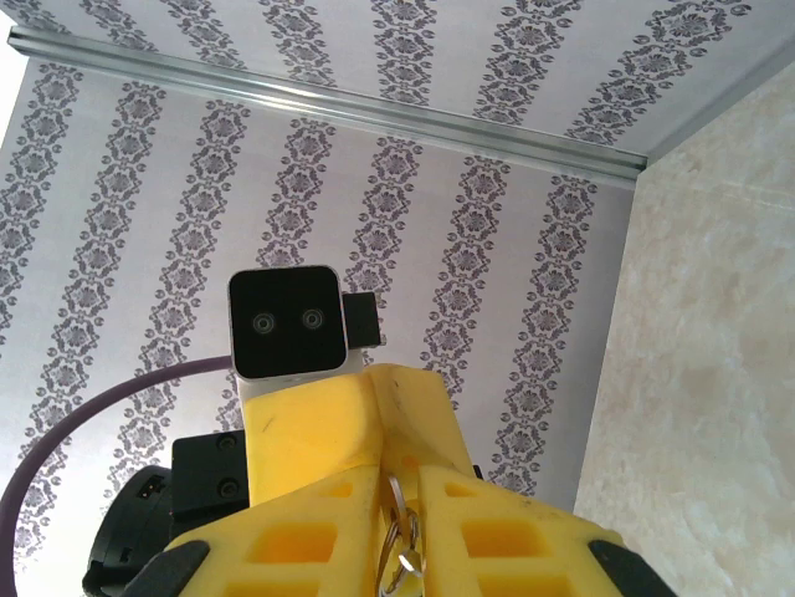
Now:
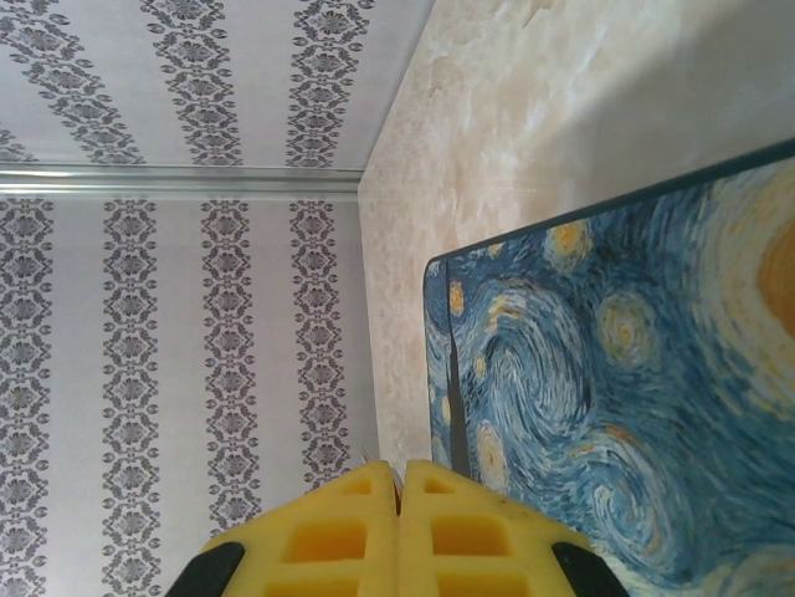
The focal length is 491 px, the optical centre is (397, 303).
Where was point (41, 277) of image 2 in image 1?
[310, 196]
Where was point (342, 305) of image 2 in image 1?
[578, 295]
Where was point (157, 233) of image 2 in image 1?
[417, 177]
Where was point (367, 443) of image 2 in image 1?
[564, 445]
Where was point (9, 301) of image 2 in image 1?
[281, 211]
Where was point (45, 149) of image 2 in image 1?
[348, 77]
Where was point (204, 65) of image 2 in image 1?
[548, 12]
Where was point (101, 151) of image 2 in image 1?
[394, 86]
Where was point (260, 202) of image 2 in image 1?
[523, 167]
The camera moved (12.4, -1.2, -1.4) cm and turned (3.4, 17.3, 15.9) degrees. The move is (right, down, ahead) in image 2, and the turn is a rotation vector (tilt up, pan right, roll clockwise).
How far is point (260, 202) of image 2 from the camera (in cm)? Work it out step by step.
In image 1: (523, 167)
Lens distortion: small
With the camera's turn undone = (523, 167) rotated by (-3.4, -17.3, -15.9) degrees = (337, 192)
Shift in x = 337 − 260 = 77 px
Pixels from centre = 337 − 397 = -60 px
Depth = (focal length × move right − pixels from centre × move ahead) ÷ shift = (491 × 12.4 − (-60) × (-1.4)) ÷ 77 = (6088.4 − 84) ÷ 77 = 6004.4 ÷ 77 = 78.0 cm
